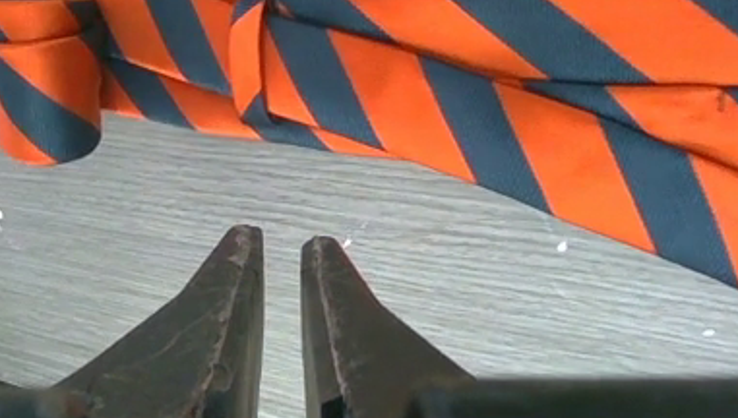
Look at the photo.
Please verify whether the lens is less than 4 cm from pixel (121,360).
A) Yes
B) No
B
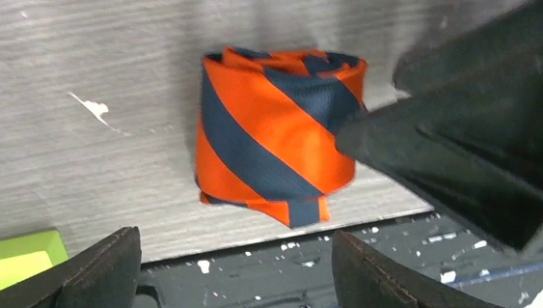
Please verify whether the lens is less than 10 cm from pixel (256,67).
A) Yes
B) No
B
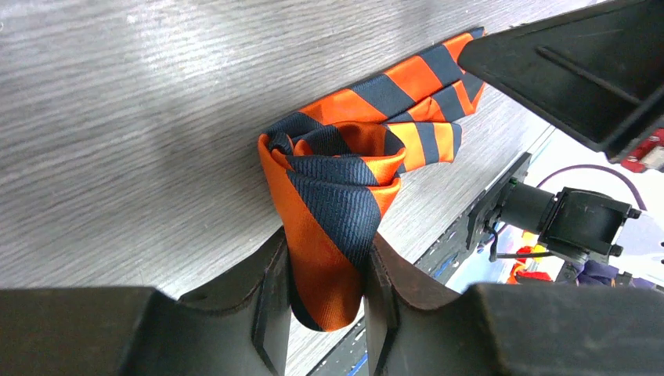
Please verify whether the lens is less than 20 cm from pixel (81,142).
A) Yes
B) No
A
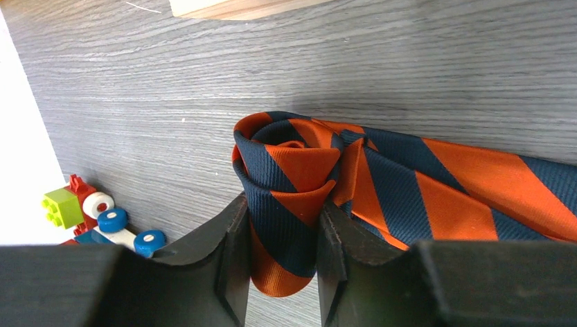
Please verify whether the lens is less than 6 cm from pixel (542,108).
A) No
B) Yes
A
